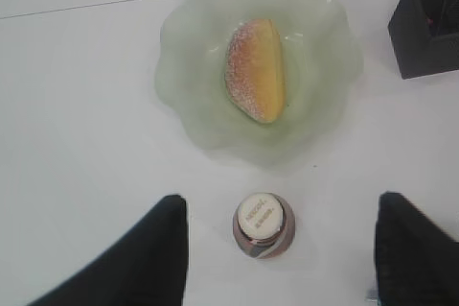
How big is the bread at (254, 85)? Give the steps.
True size ≈ 11.0 cm
Edges: (251, 20), (257, 121)
Size in pixels = sqrt((257 - 251)^2 + (121 - 20)^2) = 101 px
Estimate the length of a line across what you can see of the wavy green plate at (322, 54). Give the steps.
True size ≈ 21.3 cm
Edges: (182, 121), (337, 2)
Size in pixels = sqrt((337 - 182)^2 + (121 - 2)^2) = 195 px
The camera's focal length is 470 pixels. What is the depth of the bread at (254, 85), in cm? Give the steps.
Depth = focal length * true size / size in pixels = 470 * 11.0 / 101 = 51.2 cm
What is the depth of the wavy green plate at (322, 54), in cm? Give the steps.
Depth = focal length * true size / size in pixels = 470 * 21.3 / 195 = 51.3 cm
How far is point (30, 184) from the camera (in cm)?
51.5
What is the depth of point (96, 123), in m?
0.54
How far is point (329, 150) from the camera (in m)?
0.52
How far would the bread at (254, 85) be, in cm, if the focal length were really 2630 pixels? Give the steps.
Depth = focal length * true size / size in pixels = 2630 * 11.0 / 101 = 286.4 cm
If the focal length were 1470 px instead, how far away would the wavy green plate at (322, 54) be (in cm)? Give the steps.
Depth = focal length * true size / size in pixels = 1470 * 21.3 / 195 = 160.6 cm
